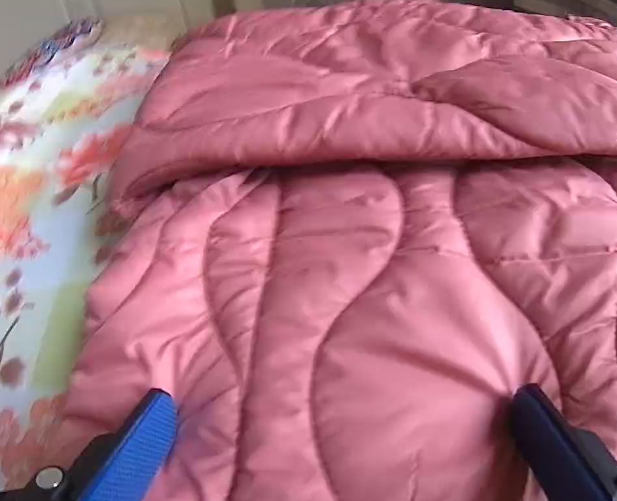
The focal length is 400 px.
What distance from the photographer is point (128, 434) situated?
0.275 ft

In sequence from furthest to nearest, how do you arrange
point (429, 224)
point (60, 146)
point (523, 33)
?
point (60, 146) > point (523, 33) > point (429, 224)

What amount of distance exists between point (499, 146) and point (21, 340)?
23.7 cm

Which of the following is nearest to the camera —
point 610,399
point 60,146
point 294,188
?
point 610,399

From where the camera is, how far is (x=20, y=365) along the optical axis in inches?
6.06

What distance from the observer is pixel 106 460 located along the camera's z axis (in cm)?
7.3

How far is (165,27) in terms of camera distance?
0.878 meters

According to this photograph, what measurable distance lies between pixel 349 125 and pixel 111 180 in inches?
4.33

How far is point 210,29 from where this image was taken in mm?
243

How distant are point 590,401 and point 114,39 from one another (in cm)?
103.7

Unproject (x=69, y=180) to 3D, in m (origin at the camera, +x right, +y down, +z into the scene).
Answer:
(-0.172, -0.052, 0.250)

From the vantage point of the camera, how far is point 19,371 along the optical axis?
15.2cm

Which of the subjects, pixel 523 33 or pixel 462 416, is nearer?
pixel 462 416

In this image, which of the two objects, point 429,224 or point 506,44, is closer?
point 429,224

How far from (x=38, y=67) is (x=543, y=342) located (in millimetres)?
940

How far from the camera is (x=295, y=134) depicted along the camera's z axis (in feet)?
0.497

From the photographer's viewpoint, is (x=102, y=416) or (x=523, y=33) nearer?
(x=102, y=416)

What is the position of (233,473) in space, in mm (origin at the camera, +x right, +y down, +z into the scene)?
(-21, 58, 94)

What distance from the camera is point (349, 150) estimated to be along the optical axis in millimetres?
149

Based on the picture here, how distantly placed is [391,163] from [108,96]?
302mm

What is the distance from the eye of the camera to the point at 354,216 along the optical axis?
0.146 metres

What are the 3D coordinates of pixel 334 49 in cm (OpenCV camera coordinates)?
(1.2, -10.5, 19.3)

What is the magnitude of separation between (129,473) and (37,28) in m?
1.306
